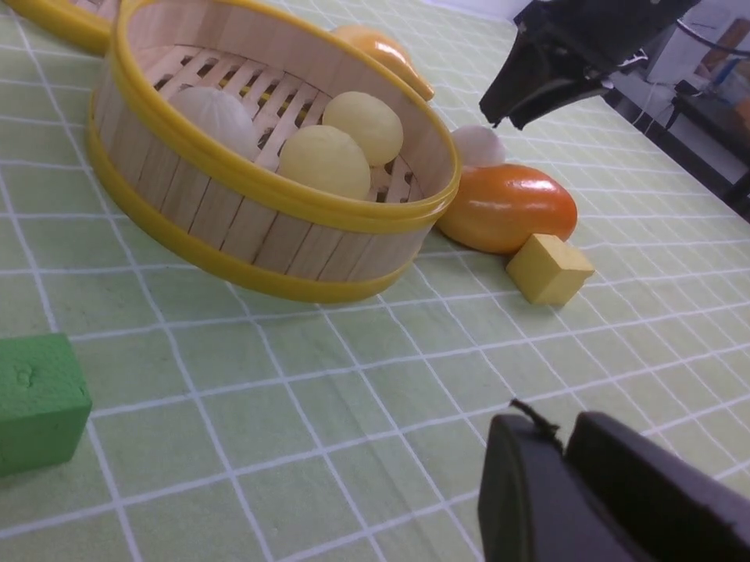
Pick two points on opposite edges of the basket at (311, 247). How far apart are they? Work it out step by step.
Physical size ≈ 19.2 cm
Edges: (103, 70), (427, 232)
Size in pixels = sqrt((427 - 103)^2 + (232 - 70)^2) = 362 px
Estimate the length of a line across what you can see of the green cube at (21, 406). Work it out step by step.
Physical size ≈ 4.6 cm
Edges: (7, 339), (35, 467)
Size in pixels = sqrt((35 - 7)^2 + (467 - 339)^2) = 131 px
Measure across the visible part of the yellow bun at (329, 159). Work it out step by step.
Physical size ≈ 5.0 cm
Edges: (282, 145), (369, 171)
Size in pixels = sqrt((369 - 282)^2 + (171 - 145)^2) = 91 px
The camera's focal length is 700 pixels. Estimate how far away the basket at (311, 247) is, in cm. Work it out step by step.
Distance = focal length * physical size / size in pixels = 700 * 19.2 / 362 = 37.1 cm
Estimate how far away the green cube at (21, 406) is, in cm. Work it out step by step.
Distance = focal length * physical size / size in pixels = 700 * 4.6 / 131 = 24.6 cm
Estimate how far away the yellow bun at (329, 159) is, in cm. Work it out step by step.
Distance = focal length * physical size / size in pixels = 700 * 5.0 / 91 = 38.5 cm
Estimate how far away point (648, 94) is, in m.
1.143
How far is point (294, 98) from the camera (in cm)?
48.4
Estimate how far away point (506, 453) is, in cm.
10.4
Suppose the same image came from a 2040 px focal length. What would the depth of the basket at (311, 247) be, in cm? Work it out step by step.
Distance = focal length * physical size / size in pixels = 2040 * 19.2 / 362 = 108.2 cm
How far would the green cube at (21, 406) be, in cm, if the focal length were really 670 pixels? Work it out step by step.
Distance = focal length * physical size / size in pixels = 670 * 4.6 / 131 = 23.5 cm
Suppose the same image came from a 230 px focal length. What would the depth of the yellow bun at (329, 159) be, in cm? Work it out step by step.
Distance = focal length * physical size / size in pixels = 230 * 5.0 / 91 = 12.6 cm
